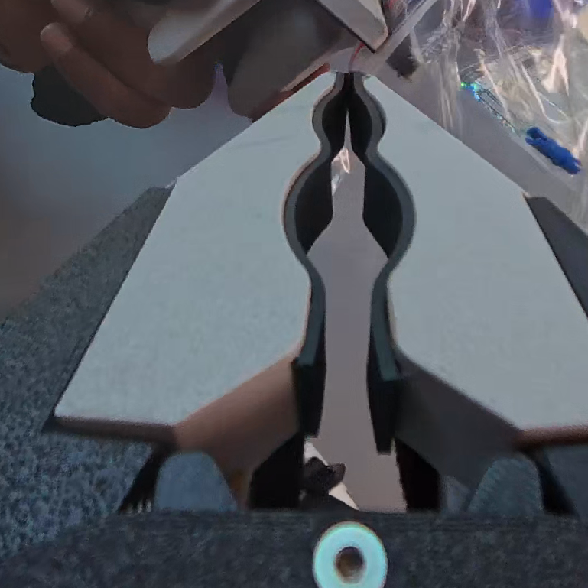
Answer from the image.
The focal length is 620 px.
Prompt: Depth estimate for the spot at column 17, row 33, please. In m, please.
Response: Roughly 0.239 meters.

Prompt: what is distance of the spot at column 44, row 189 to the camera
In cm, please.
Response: The depth is 31.0 centimeters.

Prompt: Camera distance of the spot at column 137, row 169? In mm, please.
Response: Somewhere near 335 millimeters.

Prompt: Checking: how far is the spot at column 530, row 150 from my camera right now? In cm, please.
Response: It's 15.1 centimeters away.

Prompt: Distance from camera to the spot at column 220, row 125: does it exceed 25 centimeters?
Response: Yep

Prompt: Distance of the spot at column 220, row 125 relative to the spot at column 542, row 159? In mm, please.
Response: Around 262 millimeters.

